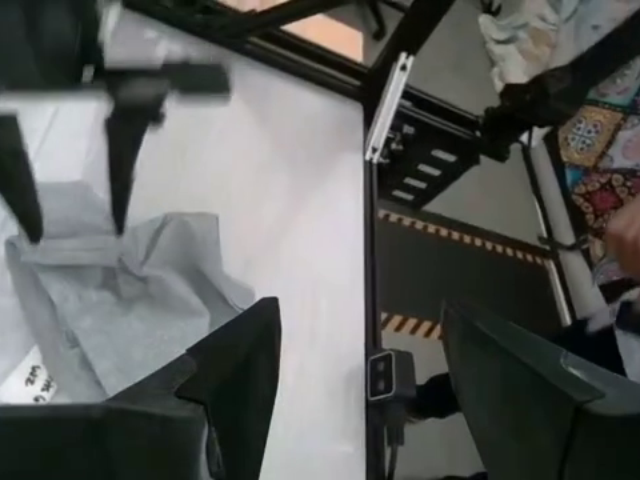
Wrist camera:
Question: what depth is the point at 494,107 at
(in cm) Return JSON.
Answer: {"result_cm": 73.7}

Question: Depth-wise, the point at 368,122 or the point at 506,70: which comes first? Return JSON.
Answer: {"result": "point at 368,122"}

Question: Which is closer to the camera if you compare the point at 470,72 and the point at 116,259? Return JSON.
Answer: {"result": "point at 116,259"}

